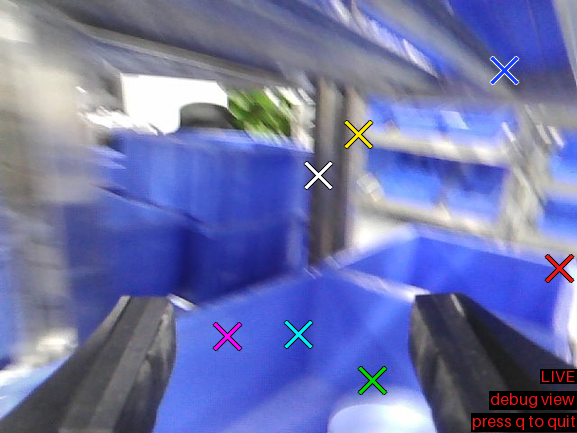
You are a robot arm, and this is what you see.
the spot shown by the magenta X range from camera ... 541 mm
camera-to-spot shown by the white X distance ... 912 mm
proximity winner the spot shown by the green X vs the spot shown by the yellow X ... The spot shown by the green X
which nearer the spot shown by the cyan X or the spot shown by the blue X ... The spot shown by the cyan X
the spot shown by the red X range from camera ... 887 mm
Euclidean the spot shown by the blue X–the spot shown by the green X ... 595 mm
